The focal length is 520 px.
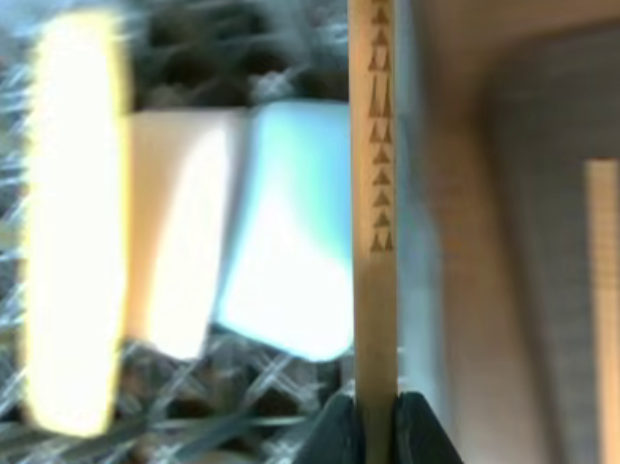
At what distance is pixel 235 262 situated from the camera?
0.632ft

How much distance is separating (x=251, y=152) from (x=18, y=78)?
9.57 inches

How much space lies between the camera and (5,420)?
0.323 meters

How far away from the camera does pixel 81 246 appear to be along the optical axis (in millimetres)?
178

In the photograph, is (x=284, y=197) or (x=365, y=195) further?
(x=284, y=197)

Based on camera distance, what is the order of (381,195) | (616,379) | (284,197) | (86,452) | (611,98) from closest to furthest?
(381,195)
(284,197)
(616,379)
(611,98)
(86,452)

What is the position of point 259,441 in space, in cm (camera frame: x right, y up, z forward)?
(-2.7, -11.5, 28.6)

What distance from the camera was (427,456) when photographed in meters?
0.065

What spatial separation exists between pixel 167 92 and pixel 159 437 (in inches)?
8.18

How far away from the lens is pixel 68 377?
0.606ft

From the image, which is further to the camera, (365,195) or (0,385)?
(0,385)

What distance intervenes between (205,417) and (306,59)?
0.217 metres

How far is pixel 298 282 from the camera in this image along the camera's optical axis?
0.625 ft

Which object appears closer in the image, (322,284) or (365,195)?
(365,195)

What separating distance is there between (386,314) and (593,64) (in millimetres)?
277

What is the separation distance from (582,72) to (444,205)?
0.370 ft

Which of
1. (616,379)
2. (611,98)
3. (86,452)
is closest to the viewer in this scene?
(616,379)

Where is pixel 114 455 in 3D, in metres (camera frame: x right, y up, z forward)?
(-0.110, -0.128, 0.303)

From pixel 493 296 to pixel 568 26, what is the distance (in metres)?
0.169

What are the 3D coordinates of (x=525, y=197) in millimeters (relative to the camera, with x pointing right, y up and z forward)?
(124, 20, 285)

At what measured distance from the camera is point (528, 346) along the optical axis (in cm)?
27.3

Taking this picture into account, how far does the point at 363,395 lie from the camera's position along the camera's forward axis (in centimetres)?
8.4

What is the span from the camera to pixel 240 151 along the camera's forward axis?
0.201 meters
